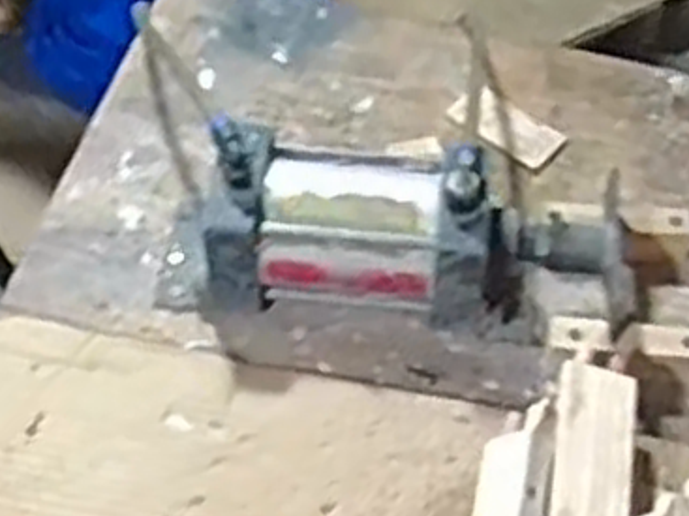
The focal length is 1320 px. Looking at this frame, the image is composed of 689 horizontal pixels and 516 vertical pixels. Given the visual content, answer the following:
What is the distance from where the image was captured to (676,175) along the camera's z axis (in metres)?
1.015

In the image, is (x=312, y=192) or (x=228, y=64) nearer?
(x=312, y=192)

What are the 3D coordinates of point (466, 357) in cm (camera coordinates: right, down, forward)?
(8.4, 6.9, 90.6)

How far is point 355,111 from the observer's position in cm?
106.4

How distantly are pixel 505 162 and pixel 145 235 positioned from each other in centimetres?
27.7

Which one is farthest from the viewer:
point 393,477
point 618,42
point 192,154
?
point 618,42

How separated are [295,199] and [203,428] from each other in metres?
0.160

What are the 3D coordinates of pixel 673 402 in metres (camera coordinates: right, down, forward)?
(0.220, 0.097, 0.872)

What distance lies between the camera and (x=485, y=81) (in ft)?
3.535

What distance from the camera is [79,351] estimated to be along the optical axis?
2.965 ft

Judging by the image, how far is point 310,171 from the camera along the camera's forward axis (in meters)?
0.888

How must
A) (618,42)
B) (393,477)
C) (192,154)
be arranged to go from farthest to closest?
(618,42) → (192,154) → (393,477)

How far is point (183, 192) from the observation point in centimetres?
100.2

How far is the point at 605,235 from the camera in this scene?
34.51 inches

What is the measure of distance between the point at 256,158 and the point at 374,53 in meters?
0.269

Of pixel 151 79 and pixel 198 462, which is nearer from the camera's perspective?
pixel 198 462

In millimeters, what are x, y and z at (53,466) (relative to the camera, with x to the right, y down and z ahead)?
(-183, 131, 847)

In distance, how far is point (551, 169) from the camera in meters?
1.035

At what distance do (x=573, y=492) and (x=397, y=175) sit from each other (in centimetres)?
24.9

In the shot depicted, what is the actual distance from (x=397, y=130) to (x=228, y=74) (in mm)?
150

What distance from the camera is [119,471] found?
84.7 centimetres

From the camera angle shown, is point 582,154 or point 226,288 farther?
point 582,154

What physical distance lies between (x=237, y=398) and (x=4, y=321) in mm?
171
